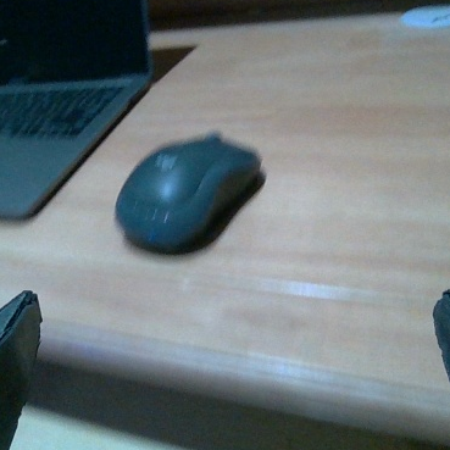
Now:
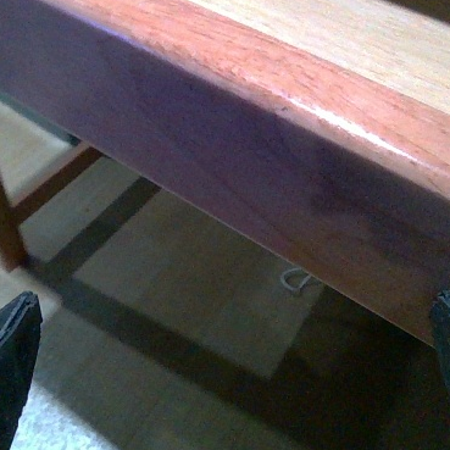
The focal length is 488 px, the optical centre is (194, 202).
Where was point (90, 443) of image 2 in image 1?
out of view
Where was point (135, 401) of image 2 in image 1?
out of view
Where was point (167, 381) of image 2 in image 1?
out of view
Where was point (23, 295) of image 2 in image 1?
on the gripper
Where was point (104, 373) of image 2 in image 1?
out of view
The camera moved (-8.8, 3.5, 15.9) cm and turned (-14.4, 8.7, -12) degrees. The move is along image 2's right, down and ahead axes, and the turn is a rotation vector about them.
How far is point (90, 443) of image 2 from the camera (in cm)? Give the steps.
In image 1: out of view, so can't triangulate
Depth by eye ≈ 70.8 cm
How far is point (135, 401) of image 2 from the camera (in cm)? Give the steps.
In image 1: out of view, so can't triangulate
Depth by eye ≈ 75.3 cm
